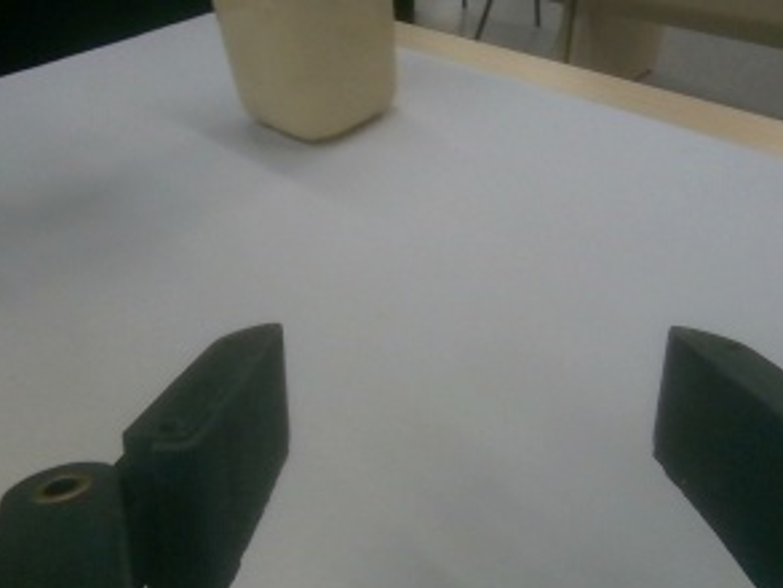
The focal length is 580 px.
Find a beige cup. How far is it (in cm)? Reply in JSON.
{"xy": [311, 46], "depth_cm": 31.3}
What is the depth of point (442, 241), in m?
0.281
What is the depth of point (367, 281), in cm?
26.2
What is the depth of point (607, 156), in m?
0.335
